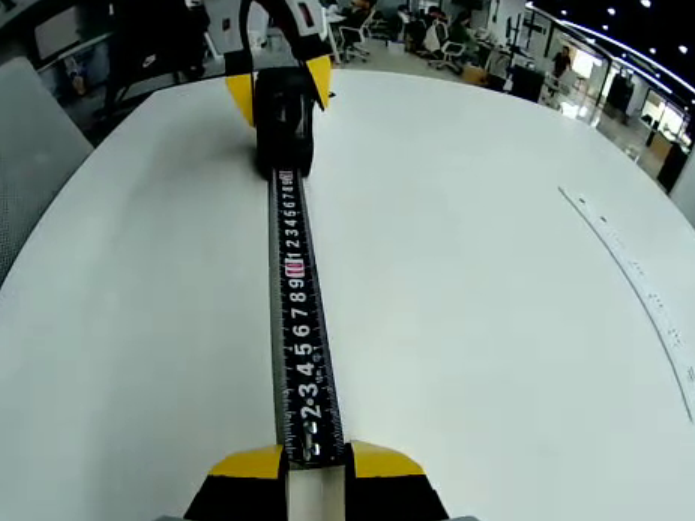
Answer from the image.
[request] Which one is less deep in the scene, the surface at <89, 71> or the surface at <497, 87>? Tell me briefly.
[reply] The surface at <89, 71> is closer to the camera.
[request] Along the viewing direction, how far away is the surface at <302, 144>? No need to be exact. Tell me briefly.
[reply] 235 millimetres, roughly.
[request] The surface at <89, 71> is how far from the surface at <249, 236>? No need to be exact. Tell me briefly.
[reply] Best guess: 1498 millimetres.
